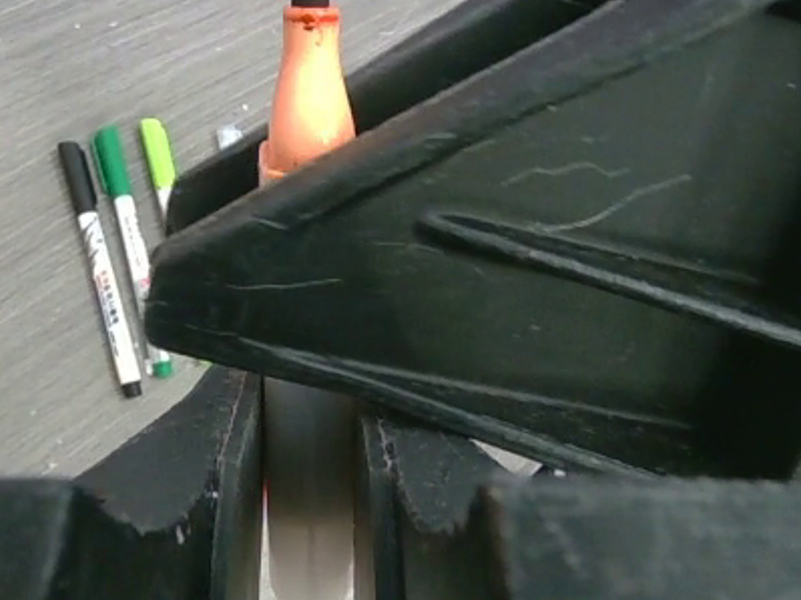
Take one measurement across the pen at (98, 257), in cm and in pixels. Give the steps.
True span ≈ 13.9 cm
Opposite edges: (69, 143), (135, 395)
Apparent span = sqrt((135 - 69)^2 + (395 - 143)^2) = 260 px
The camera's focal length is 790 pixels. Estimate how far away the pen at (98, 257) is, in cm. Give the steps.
Depth = focal length * true span / apparent span = 790 * 13.9 / 260 = 42.2 cm
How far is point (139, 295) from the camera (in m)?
0.414
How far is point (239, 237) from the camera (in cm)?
9.3
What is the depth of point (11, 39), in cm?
43.7
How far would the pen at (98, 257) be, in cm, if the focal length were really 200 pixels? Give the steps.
Depth = focal length * true span / apparent span = 200 * 13.9 / 260 = 10.7 cm
